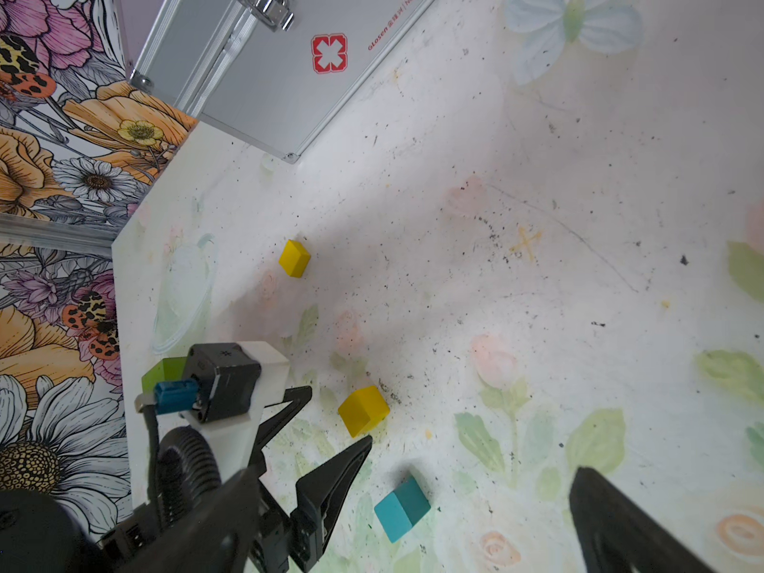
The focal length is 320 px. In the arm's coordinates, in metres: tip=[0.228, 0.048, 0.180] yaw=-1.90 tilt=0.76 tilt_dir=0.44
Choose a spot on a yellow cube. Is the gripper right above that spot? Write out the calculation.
Yellow cube: pixel (365, 408)
Spot straight below the gripper: (539, 385)
Error right in the picture ≈ -0.143 m
Error up in the picture ≈ -0.029 m
Picture right, in the arm's axes = (cos(yaw), sin(yaw)) = (cos(-1.90), sin(-1.90)) = (-0.323, -0.946)
Picture up, in the arm's axes = (-sin(yaw), cos(yaw)) = (0.946, -0.323)
Move = error right × picture right + error up × picture up = -0.143 × (-0.323, -0.946) + (-0.029) × (0.946, -0.323) = (0.019, 0.145) m
Target = tip + move = (0.228, 0.048) + (0.019, 0.145) = (0.247, 0.193) m
Length of the move = √(0.019² + 0.145²) = 0.146 m
Lined up (within 0.02 m)? 0.146 ≥ 0.02, so no
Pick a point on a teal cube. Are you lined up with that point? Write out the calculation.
Teal cube: pixel (403, 508)
Spot straight below the gripper: (539, 385)
Error right in the picture ≈ -0.102 m
Error up in the picture ≈ -0.098 m
Picture right, in the arm's axes = (cos(yaw), sin(yaw)) = (cos(-1.90), sin(-1.90)) = (-0.323, -0.946)
Picture up, in the arm's axes = (-sin(yaw), cos(yaw)) = (0.946, -0.323)
Move = error right × picture right + error up × picture up = -0.102 × (-0.323, -0.946) + (-0.098) × (0.946, -0.323) = (-0.060, 0.128) m
Target = tip + move = (0.228, 0.048) + (-0.060, 0.128) = (0.168, 0.176) m
Length of the move = √((-0.060)² + 0.128²) = 0.141 m
Lined up (within 0.02 m)? 0.141 ≥ 0.02, so no
